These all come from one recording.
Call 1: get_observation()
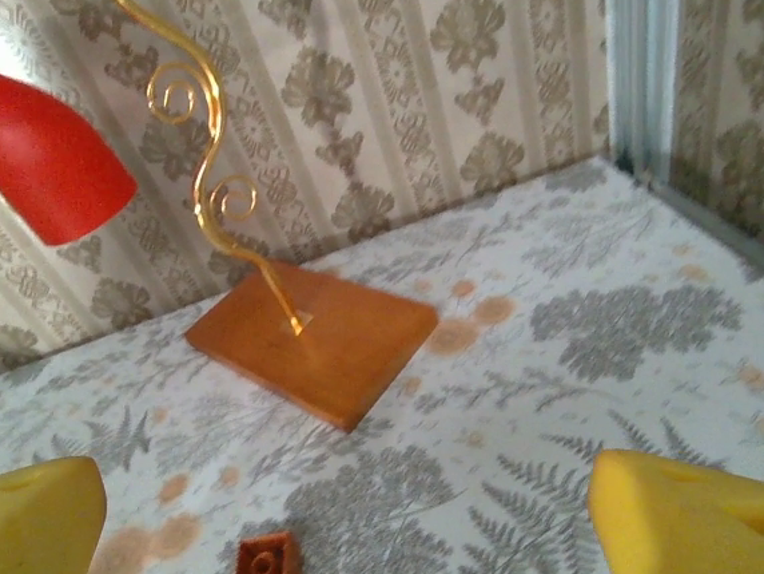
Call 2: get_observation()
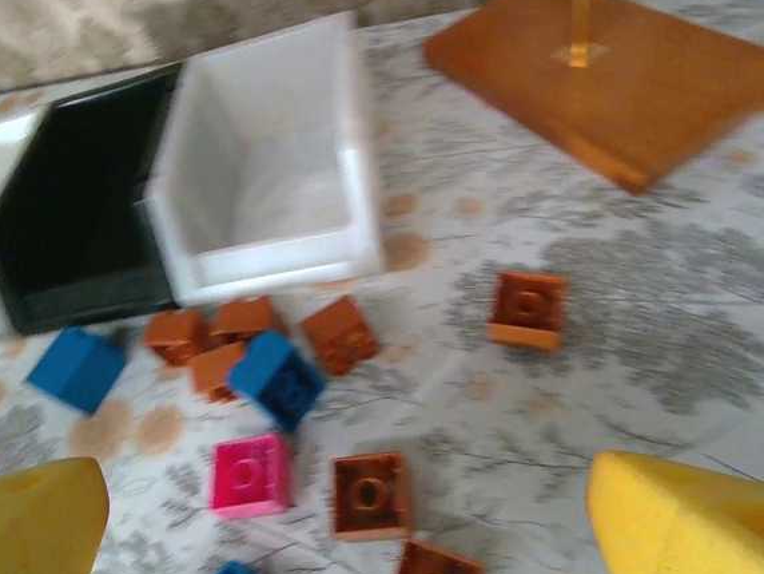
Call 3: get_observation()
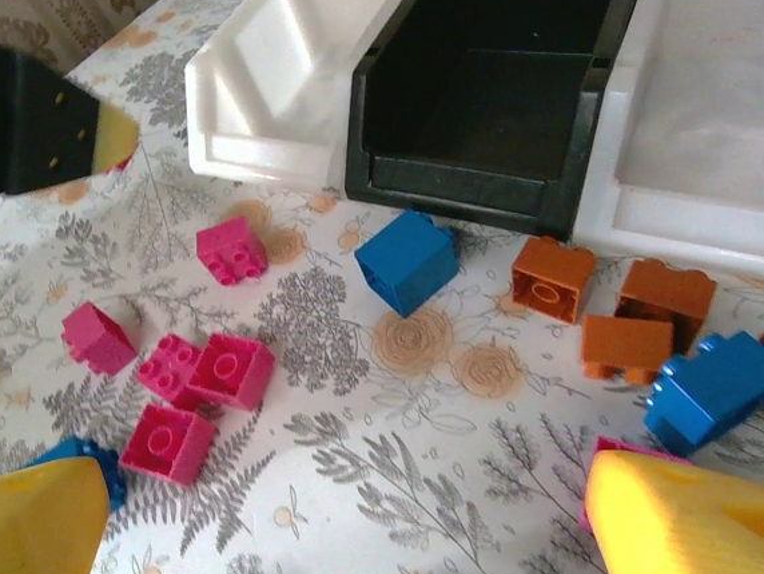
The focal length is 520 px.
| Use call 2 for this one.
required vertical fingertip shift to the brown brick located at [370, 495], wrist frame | Down 0.106 m |
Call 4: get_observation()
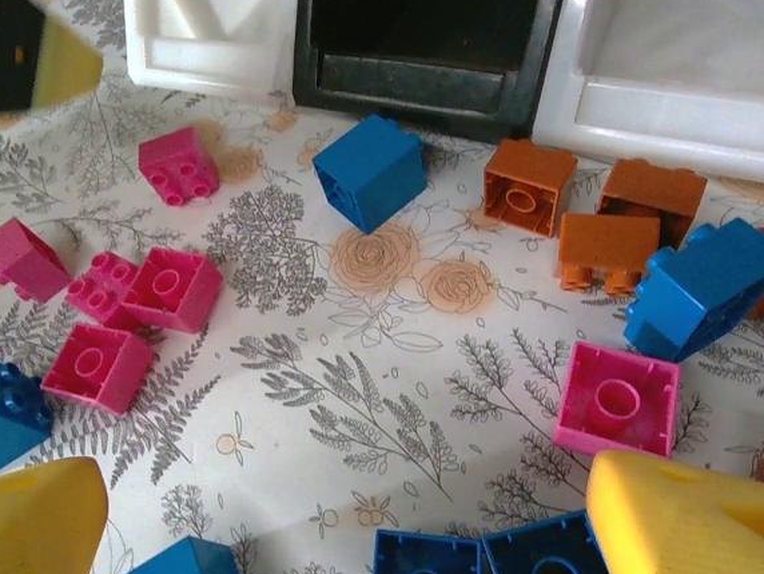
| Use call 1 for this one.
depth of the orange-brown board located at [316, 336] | 0.432 m |
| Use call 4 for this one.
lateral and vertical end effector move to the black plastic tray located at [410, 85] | Right 0.032 m, up 0.053 m |
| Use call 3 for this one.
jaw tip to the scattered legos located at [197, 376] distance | 0.186 m |
